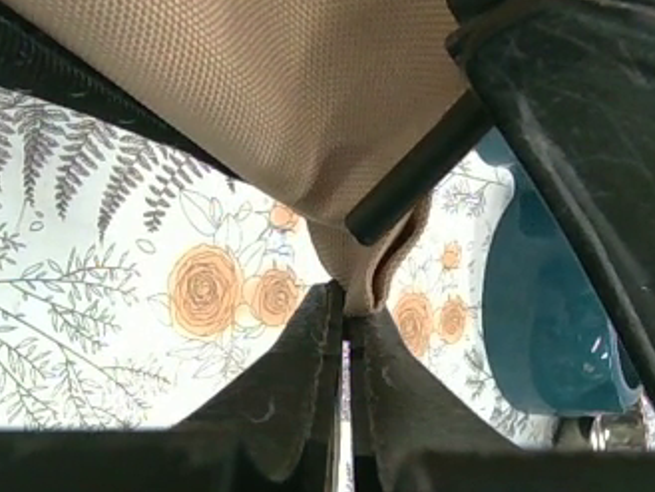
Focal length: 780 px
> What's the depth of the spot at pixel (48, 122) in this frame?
About 27.9 cm.
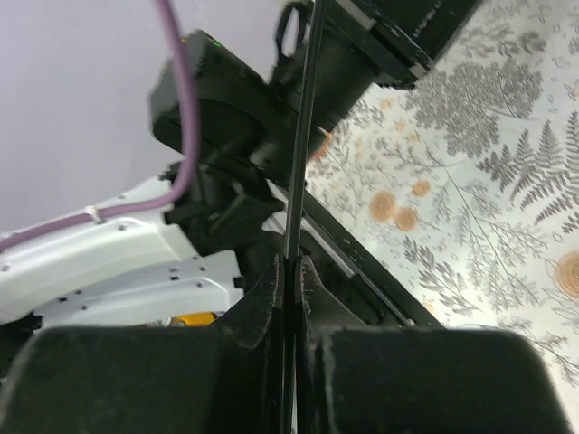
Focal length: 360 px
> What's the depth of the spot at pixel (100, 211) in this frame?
About 27.6 cm.
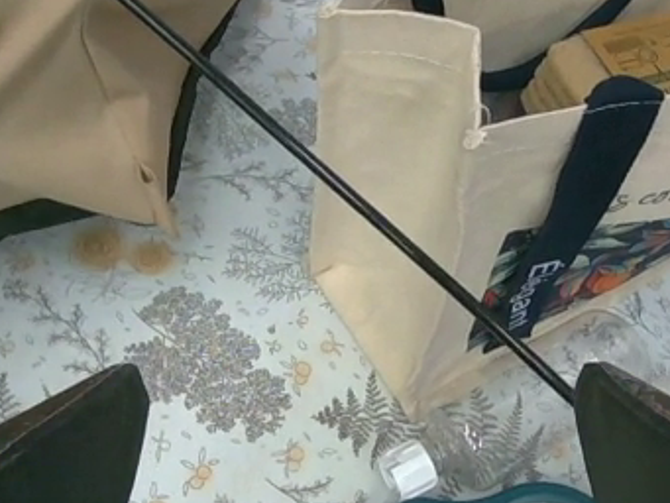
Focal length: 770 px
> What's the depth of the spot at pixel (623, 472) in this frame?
About 11.9 cm.
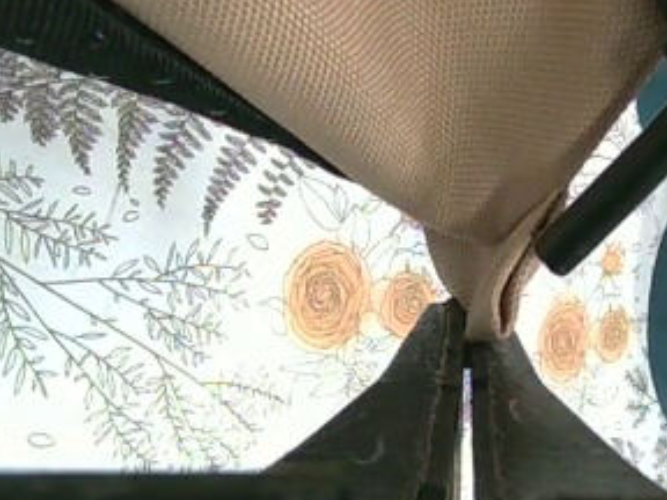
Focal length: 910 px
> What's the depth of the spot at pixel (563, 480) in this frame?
About 7.8 cm.
